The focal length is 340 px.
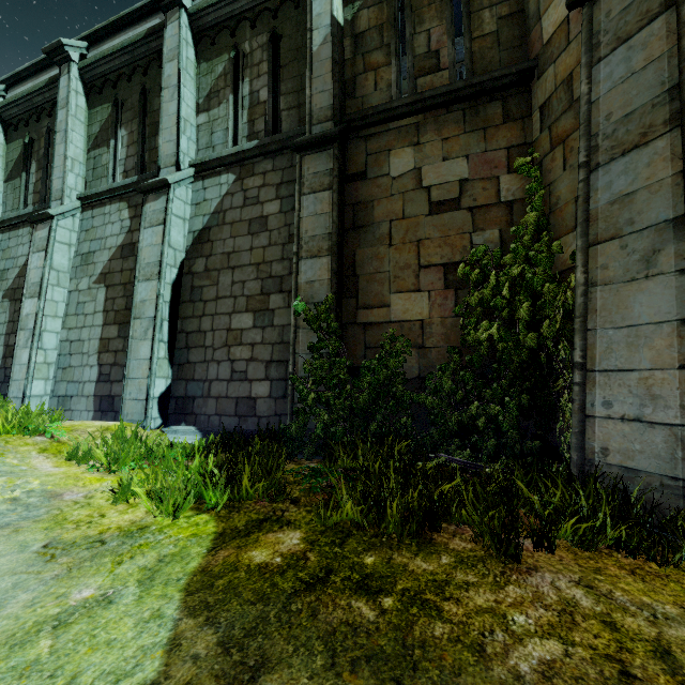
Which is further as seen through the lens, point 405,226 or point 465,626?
point 405,226

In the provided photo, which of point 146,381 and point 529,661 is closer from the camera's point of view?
point 529,661

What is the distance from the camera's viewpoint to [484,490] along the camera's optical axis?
278cm

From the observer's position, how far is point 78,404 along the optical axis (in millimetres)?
7613

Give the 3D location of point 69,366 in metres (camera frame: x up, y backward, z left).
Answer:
(-0.56, -7.95, 6.34)

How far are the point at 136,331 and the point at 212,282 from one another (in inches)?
68.1

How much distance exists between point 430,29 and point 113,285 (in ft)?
26.9

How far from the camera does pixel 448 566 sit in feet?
6.77

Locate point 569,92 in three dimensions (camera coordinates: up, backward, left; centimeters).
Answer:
(328, -449, -298)

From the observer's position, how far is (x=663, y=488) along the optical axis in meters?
2.54

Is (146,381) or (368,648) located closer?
(368,648)

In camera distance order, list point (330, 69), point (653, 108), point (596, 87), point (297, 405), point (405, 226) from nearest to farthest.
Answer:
point (653, 108) → point (596, 87) → point (297, 405) → point (405, 226) → point (330, 69)

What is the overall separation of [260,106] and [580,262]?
22.7 ft

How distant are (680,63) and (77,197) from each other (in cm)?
1135

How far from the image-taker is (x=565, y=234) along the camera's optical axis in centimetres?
438

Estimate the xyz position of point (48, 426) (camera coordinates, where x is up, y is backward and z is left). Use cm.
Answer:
(-122, -498, 427)

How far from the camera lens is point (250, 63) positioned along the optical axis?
7.36 metres

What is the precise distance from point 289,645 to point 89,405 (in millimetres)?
8006

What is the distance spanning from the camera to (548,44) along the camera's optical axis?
16.2 ft

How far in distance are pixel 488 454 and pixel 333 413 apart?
2.06m

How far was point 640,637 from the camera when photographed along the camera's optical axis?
152cm

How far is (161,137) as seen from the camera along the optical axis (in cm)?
750

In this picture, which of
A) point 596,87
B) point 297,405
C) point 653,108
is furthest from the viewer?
point 297,405
